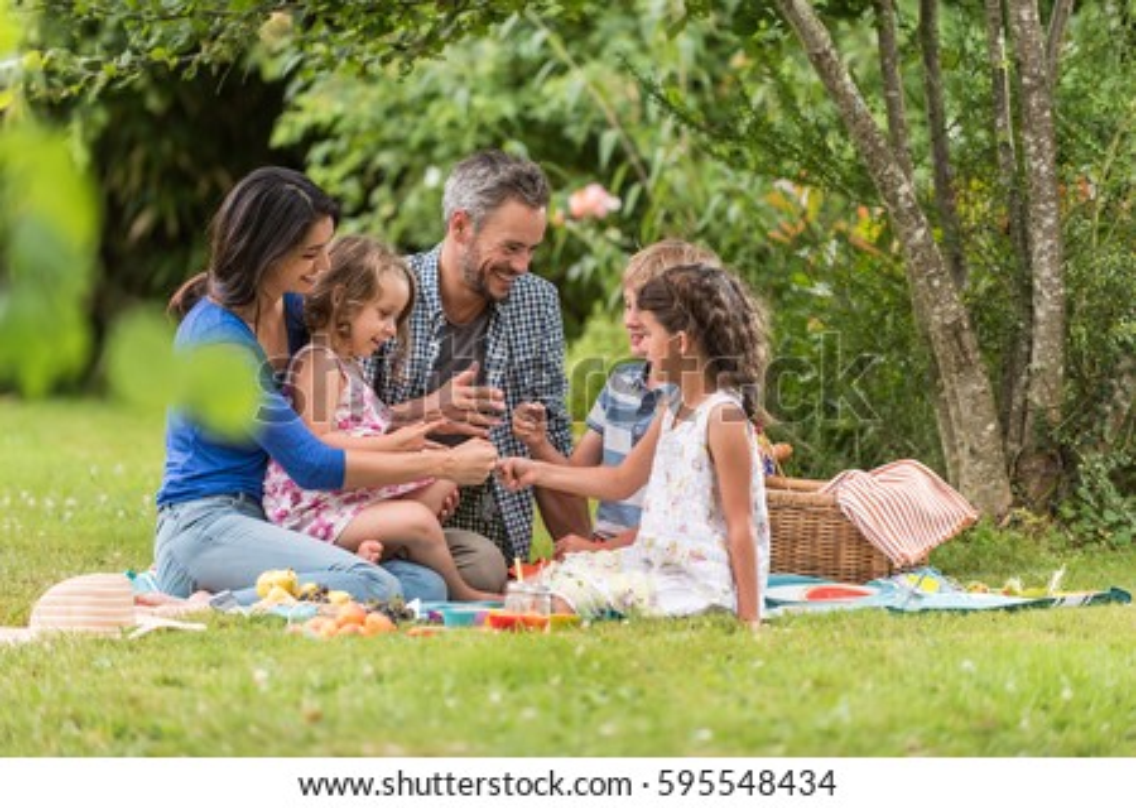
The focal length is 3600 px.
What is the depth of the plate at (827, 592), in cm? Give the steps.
Endpoints: (766, 594), (876, 592)
True size ≈ 29.0 cm
Size in the image = √((876 − 766)² + (594 − 592)²) = 110 px
Depth = focal length × true size / size in the image = 3600 × 29.0 / 110 = 949.1 cm
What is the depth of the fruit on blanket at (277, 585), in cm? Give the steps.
Endpoints: (254, 585), (299, 585)
True size ≈ 10.8 cm
Size in the image = 299 − 254 = 45 px
Depth = focal length × true size / size in the image = 3600 × 10.8 / 45 = 864.0 cm
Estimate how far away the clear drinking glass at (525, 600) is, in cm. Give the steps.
Endpoints: (504, 598), (552, 598)
True size ≈ 11.2 cm
Size in the image = 552 − 504 = 48 px
Depth = focal length × true size / size in the image = 3600 × 11.2 / 48 = 840.0 cm
